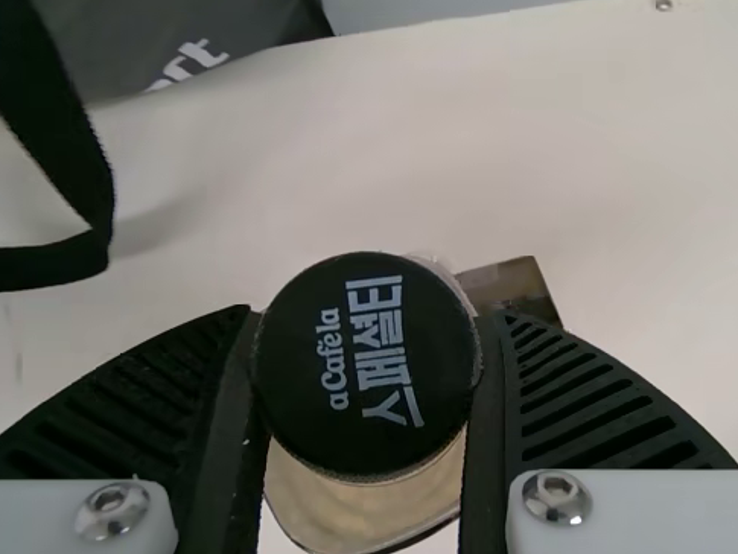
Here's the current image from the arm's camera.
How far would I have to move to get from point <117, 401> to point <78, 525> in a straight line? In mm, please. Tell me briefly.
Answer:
Going straight from point <117, 401> to point <78, 525> covers 30 millimetres.
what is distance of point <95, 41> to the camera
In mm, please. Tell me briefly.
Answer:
Looking through the camera, point <95, 41> is about 279 millimetres away.
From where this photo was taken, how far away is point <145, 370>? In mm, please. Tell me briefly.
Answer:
Relative to the camera, point <145, 370> sits at a depth of 102 millimetres.
